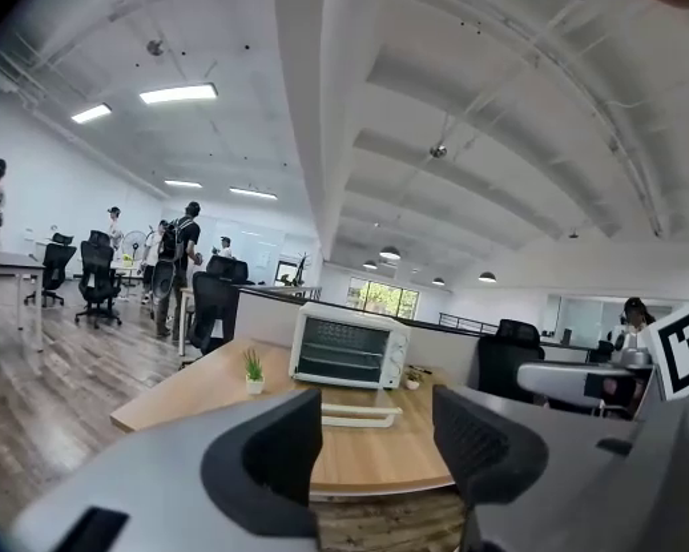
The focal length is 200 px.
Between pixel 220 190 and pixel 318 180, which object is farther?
pixel 220 190

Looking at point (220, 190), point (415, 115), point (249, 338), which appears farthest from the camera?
point (220, 190)

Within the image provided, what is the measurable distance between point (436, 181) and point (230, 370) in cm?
423.2

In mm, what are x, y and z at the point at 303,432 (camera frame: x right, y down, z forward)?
(-18, 62, 67)

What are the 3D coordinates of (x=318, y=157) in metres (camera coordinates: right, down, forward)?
(-0.240, -1.002, 1.598)

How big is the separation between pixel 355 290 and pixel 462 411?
5.374 metres

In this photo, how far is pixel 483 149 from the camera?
241.6 cm

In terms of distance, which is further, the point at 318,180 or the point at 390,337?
the point at 318,180

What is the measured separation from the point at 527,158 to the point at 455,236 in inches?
130.10

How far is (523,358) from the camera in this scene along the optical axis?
0.950m

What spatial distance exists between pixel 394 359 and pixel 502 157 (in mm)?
3635

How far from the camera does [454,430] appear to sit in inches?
2.34

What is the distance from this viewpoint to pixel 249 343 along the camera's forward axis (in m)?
0.929

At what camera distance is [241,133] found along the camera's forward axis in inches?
131.18

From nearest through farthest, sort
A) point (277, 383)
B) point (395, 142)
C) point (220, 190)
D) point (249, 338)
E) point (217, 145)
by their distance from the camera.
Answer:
point (277, 383), point (249, 338), point (395, 142), point (217, 145), point (220, 190)

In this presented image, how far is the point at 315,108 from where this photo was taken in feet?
3.469

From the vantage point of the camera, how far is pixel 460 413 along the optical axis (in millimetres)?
57

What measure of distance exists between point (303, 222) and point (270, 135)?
92.17 inches

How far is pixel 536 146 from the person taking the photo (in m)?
1.828

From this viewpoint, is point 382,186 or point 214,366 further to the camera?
point 382,186

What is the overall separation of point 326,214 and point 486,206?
3433 mm

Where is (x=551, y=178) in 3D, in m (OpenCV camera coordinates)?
(3.082, -1.601, 1.960)

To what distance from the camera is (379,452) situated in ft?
1.183
